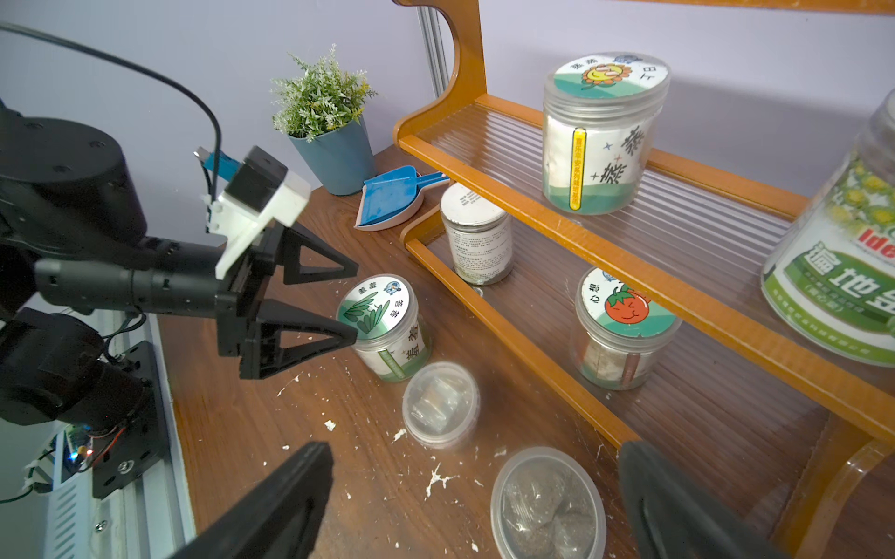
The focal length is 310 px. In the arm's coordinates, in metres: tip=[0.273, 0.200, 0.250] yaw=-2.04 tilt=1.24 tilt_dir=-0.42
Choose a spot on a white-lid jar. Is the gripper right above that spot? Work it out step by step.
White-lid jar: at (607, 90)
Going straight down, the gripper lands at: (492, 552)
Gap right in the picture ~ 0.104 m
Gap up in the picture ~ 0.203 m
Picture right, in the arm's axes = (cos(yaw), sin(yaw)) = (cos(-2.04), sin(-2.04)) = (-0.452, -0.892)
Picture up, in the arm's axes = (-sin(yaw), cos(yaw)) = (0.892, -0.452)
Move = gap right * picture right + gap up * picture up = 0.104 * (-0.452, -0.892) + 0.203 * (0.892, -0.452) = (0.134, -0.185) m
Goal = tip + move = (0.273, 0.200) + (0.134, -0.185) = (0.407, 0.015) m
Length of the move = sqrt(0.134**2 + (-0.185)**2) = 0.228 m
Lined up (within 0.02 m)? 0.228 >= 0.02, so no
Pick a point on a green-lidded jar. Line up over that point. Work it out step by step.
Green-lidded jar: at (380, 307)
Going straight down, the gripper lands at: (492, 552)
Gap right in the picture ~ -0.100 m
Gap up in the picture ~ 0.180 m
Picture right, in the arm's axes = (cos(yaw), sin(yaw)) = (cos(-2.04), sin(-2.04)) = (-0.452, -0.892)
Picture up, in the arm's axes = (-sin(yaw), cos(yaw)) = (0.892, -0.452)
Move = gap right * picture right + gap up * picture up = -0.100 * (-0.452, -0.892) + 0.180 * (0.892, -0.452) = (0.206, 0.008) m
Goal = tip + move = (0.273, 0.200) + (0.206, 0.008) = (0.479, 0.208) m
Length of the move = sqrt(0.206**2 + 0.008**2) = 0.206 m
Lined up before the move (within 0.02 m)? 0.206 >= 0.02, so no
